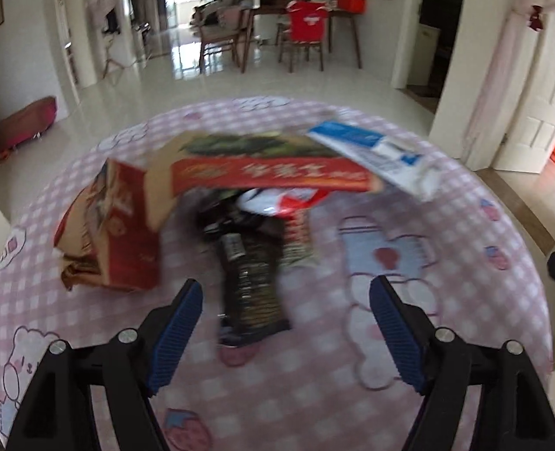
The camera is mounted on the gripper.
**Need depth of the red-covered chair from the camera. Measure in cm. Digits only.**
216.5

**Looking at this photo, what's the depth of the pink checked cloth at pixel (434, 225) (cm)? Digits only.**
22.5

